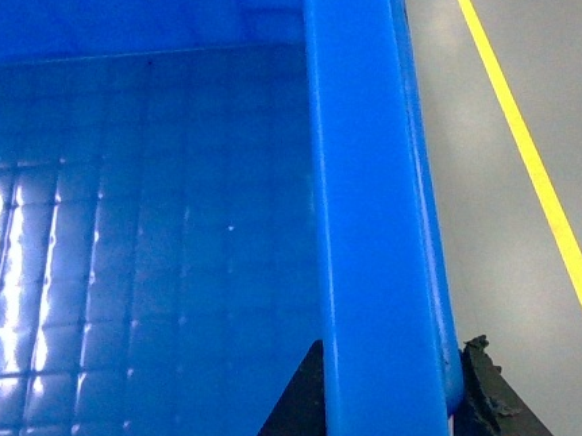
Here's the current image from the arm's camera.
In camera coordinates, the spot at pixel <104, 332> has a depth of 247 millimetres.
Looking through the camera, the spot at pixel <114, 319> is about 249 millimetres away.
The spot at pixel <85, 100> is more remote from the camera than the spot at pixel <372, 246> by 212 millimetres.
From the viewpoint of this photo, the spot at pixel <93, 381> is 238 millimetres away.
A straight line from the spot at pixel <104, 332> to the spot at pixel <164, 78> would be 129 millimetres long.
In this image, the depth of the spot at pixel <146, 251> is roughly 255 millimetres.
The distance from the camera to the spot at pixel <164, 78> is 284 millimetres.
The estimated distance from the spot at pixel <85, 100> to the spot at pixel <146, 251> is 92 millimetres.
